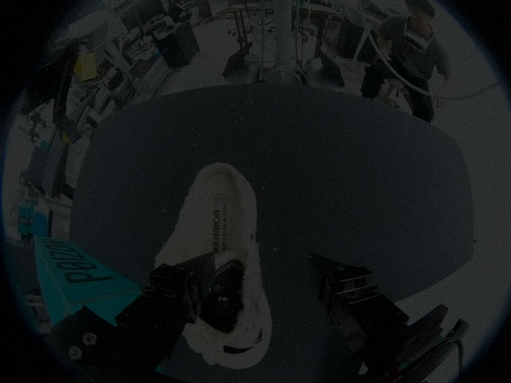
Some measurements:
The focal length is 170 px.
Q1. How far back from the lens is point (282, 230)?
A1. roughly 208mm

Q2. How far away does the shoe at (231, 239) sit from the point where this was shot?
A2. roughly 180mm

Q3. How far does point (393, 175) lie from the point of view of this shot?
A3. roughly 209mm

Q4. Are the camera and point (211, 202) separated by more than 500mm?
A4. no

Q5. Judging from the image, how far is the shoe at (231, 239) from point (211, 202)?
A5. roughly 50mm

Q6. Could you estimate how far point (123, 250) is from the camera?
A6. roughly 220mm

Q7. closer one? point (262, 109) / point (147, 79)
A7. point (262, 109)

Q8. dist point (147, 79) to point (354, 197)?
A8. roughly 1983mm

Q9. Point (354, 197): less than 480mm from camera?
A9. yes

